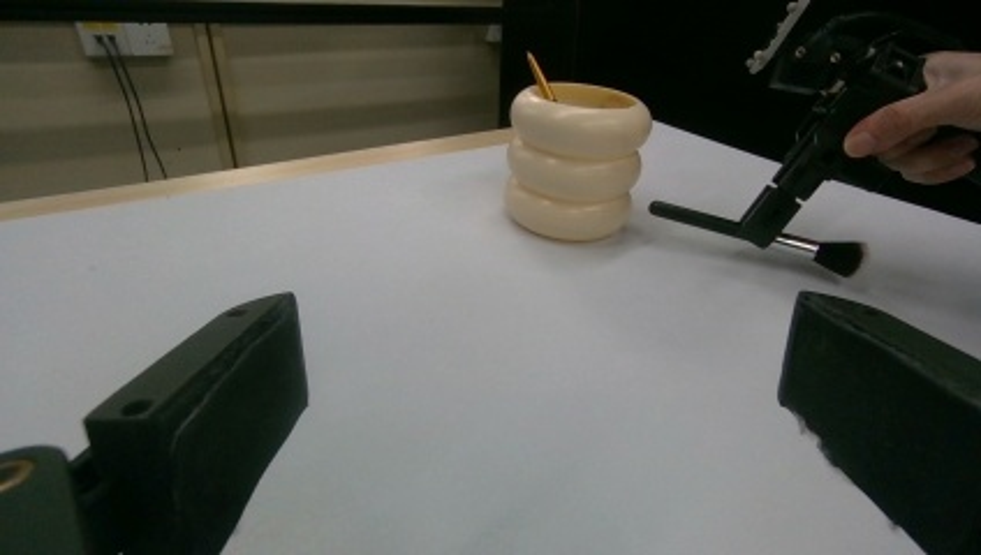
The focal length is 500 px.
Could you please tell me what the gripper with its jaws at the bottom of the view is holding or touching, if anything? The gripper's jaws are open and are not holding anything.
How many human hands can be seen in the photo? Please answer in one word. One
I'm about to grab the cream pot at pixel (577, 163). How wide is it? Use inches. 3.8 inches.
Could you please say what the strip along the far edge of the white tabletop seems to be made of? The strip along the far edge of the tabletop seems to be made of wood.
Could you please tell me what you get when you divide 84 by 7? Dividing 84 by 7 gives 12.
